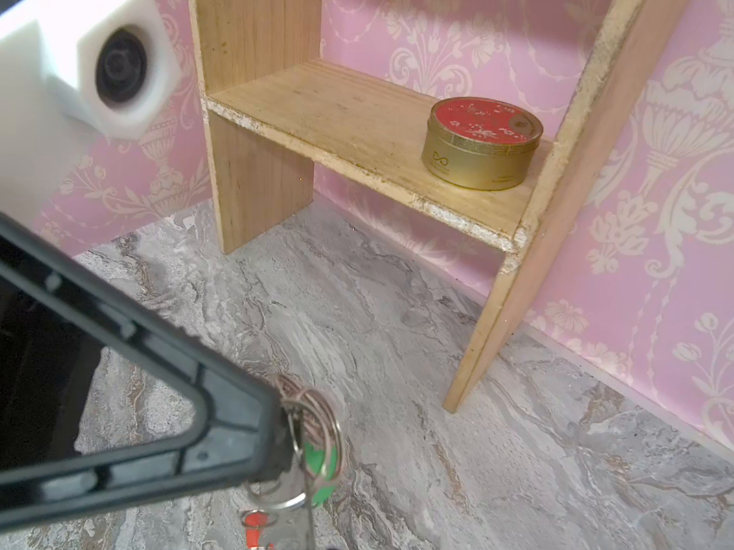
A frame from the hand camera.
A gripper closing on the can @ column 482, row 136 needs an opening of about 9.0 cm.
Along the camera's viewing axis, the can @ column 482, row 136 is 37.0 cm out.
